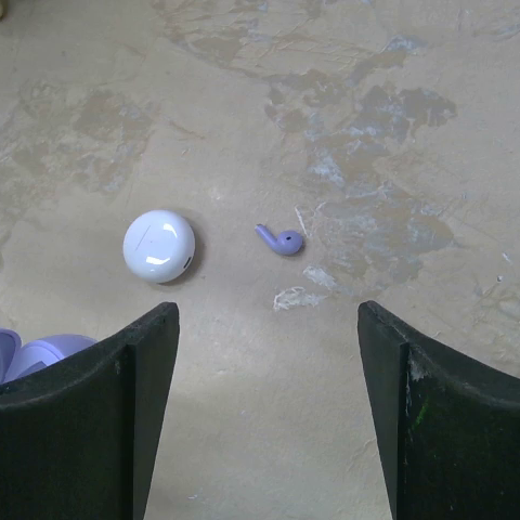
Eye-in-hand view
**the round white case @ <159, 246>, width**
Close to 49 millimeters.

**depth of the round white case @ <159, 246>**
Maybe 276 millimeters.

